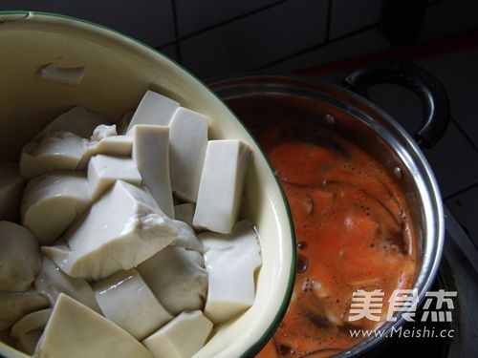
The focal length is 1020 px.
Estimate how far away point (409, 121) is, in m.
1.009
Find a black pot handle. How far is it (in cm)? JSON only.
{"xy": [413, 84], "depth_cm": 82.6}
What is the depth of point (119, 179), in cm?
65.0
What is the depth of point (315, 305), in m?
0.787
